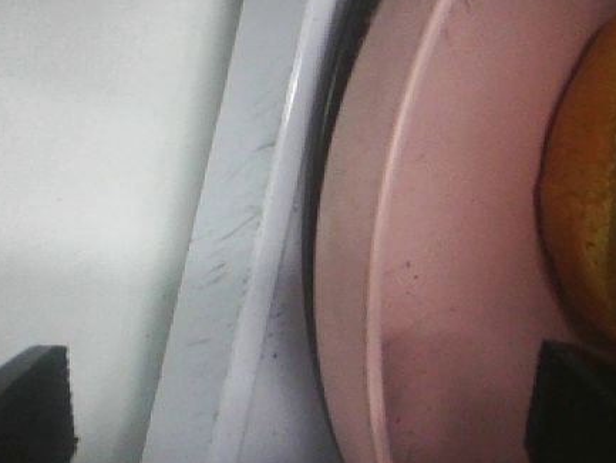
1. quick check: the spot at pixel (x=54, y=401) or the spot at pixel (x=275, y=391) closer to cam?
The spot at pixel (x=54, y=401)
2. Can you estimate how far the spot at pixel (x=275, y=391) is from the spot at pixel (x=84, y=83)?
Approximately 9 centimetres
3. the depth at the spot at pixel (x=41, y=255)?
Approximately 18 centimetres
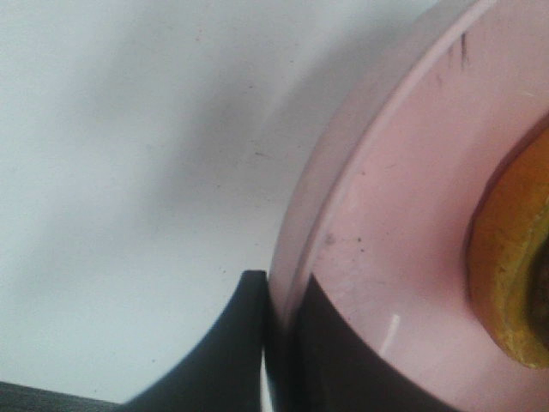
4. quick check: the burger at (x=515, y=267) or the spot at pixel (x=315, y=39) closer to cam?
The burger at (x=515, y=267)
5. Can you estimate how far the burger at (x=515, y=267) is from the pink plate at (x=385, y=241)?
Approximately 4 centimetres
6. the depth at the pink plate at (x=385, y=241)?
Approximately 12 centimetres
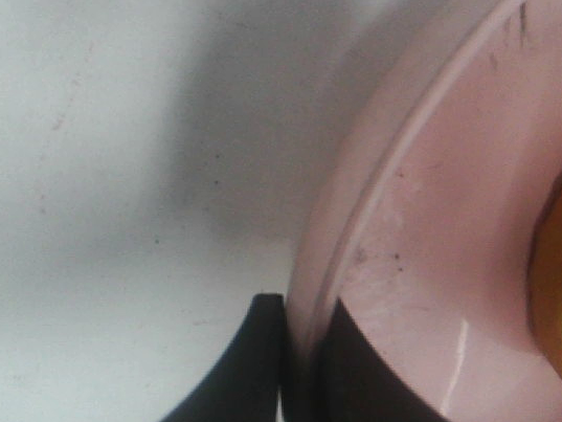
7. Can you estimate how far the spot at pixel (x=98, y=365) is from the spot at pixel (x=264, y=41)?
Approximately 10 centimetres
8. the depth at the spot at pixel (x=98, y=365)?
Approximately 15 centimetres
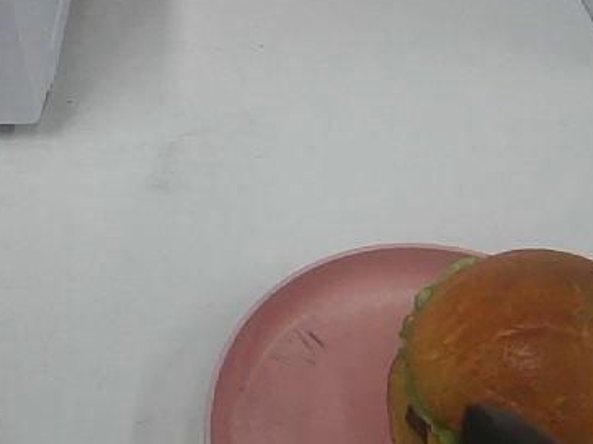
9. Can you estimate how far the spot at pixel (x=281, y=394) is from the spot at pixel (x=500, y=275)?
Approximately 12 centimetres
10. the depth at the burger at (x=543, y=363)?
Approximately 31 centimetres
